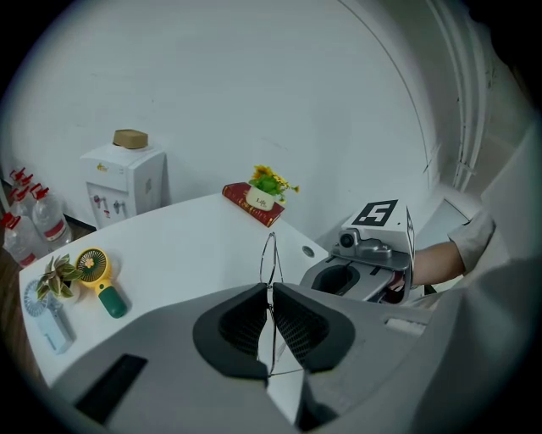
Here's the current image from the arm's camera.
Depth of the point at (172, 114) from the viewer? I need it in cm. 42.0
Is the camera more than 47 cm away from the white worktop at (186, 247)? Answer yes or no. no
Find out if the point at (371, 142) is farther than 35 cm from the camera
Answer yes or no. yes
How far is the point at (182, 259) from me, looking through this camera? I need it in cm. 27.0
Checking: how far is the point at (262, 128) from my camera right now? I need it in cm. 58.1
Which is at a greater distance from the camera, the point at (227, 243) or the point at (323, 285)? point at (227, 243)
Measure the straight-line distance from the point at (172, 114) to the white worktop at (186, 247). I need it in cm. 63.4
